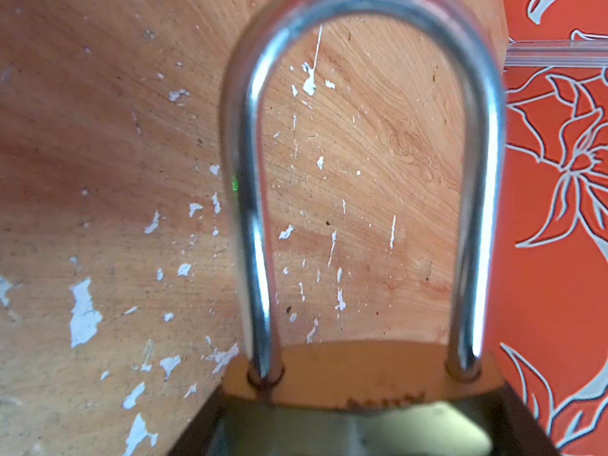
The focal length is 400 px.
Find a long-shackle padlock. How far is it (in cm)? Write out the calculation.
Pixel: (403, 446)
Edge pixels: (236, 256), (490, 256)
Size in pixels = 490 - 236 = 254 px
True size ≈ 4.7 cm
Depth = focal length · true size / size in pixels = 400 · 4.7 / 254 = 7.4 cm
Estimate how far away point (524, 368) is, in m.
0.684
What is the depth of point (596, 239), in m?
0.691
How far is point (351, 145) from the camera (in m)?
0.273
